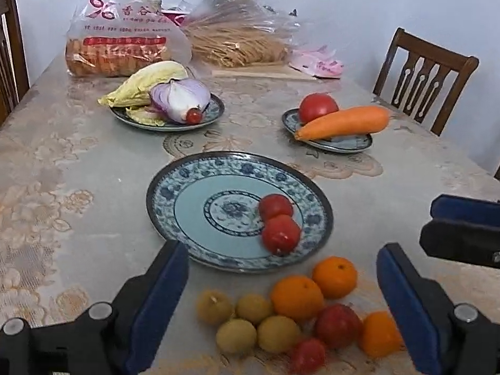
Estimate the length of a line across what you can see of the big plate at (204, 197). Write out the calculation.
True size ≈ 17.2 cm
Edges: (146, 196), (331, 227)
Size in pixels = √((331 - 146)² + (227 - 196)²) = 188 px
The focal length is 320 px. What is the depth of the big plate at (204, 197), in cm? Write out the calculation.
Depth = focal length · true size / size in pixels = 320 · 17.2 / 188 = 29.3 cm
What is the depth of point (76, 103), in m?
0.45
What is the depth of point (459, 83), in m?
1.07
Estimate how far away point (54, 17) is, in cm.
89.4
